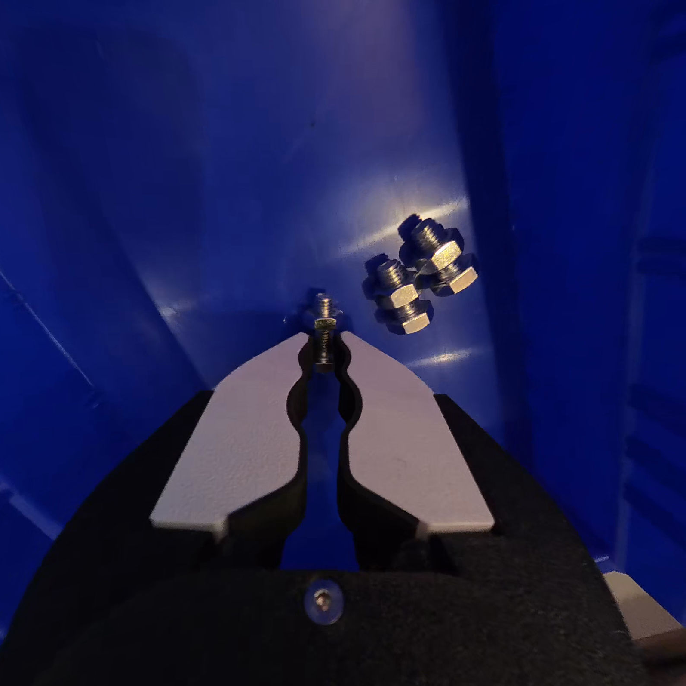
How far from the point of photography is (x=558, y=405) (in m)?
0.153

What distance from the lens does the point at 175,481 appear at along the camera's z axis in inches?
2.66

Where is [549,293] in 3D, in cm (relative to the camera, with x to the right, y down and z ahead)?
(7.6, -1.8, 13.2)

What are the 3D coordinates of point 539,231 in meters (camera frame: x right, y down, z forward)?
(0.068, -0.038, 0.125)

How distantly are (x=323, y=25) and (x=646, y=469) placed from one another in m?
0.175

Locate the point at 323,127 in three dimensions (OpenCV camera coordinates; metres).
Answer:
(-0.007, -0.071, 0.118)

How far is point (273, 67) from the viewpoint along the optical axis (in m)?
0.110

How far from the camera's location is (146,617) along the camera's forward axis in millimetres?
44

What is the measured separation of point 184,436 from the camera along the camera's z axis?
78 mm

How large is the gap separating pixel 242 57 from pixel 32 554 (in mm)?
166

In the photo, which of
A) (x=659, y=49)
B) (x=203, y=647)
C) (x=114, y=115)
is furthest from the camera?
(x=114, y=115)

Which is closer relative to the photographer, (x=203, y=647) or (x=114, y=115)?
(x=203, y=647)

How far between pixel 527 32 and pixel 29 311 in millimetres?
186

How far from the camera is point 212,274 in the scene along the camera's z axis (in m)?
0.131

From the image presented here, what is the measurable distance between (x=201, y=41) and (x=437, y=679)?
0.154 meters

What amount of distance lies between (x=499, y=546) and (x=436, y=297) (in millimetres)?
103

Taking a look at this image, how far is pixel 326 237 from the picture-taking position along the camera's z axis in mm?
132

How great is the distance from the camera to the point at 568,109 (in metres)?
0.099

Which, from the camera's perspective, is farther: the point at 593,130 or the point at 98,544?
the point at 593,130

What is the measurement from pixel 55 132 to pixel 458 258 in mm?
138

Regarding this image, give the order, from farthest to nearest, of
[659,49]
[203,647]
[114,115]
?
1. [114,115]
2. [659,49]
3. [203,647]

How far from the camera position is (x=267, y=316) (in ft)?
0.462
